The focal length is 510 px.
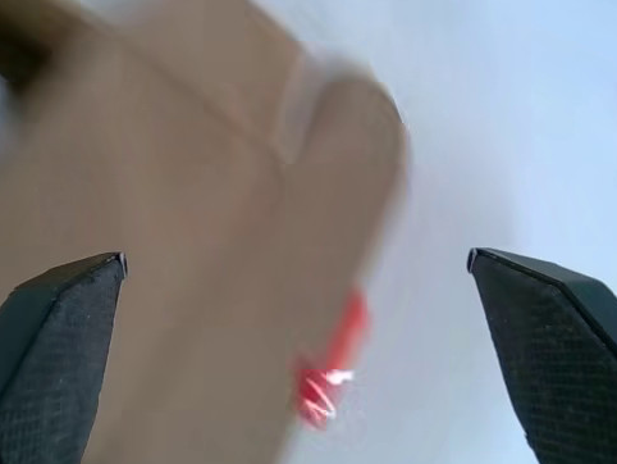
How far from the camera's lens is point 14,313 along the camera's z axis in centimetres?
6.8

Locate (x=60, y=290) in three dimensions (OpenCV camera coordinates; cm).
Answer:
(-3.7, 0.9, 7.2)

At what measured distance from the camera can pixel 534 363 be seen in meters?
0.082

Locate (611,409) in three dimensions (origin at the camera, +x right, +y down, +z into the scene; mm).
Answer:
(38, 22, 65)

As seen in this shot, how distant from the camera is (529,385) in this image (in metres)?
0.084

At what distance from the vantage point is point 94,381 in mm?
85

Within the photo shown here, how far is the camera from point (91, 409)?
0.275ft

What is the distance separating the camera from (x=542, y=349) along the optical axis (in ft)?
0.260

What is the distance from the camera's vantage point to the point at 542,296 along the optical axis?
7.9 cm

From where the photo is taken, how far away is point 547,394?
0.078 m

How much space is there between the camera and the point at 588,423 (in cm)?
6.9

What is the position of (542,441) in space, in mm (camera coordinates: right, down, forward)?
(36, 33, 80)

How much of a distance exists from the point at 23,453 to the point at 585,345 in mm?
73
